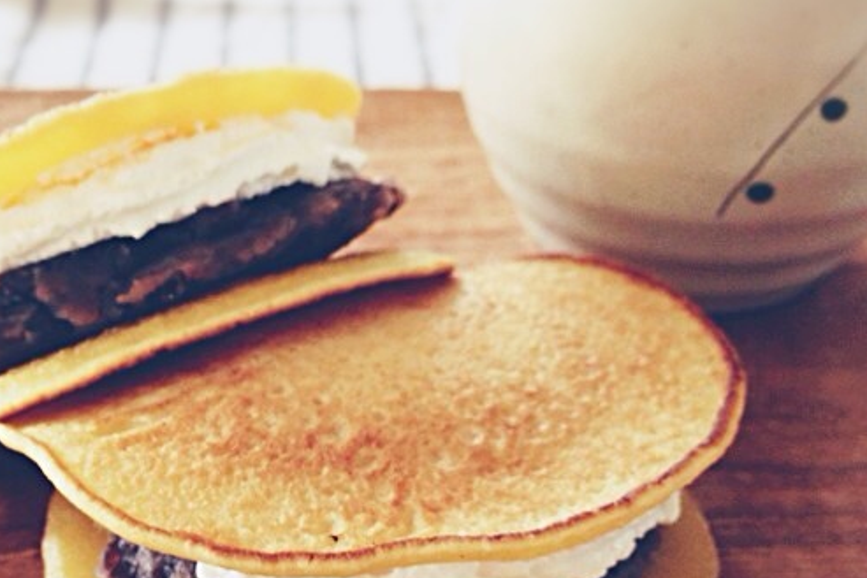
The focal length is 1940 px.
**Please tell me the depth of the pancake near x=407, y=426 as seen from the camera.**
26.6 centimetres.

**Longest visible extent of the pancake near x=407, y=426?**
10.0 centimetres.

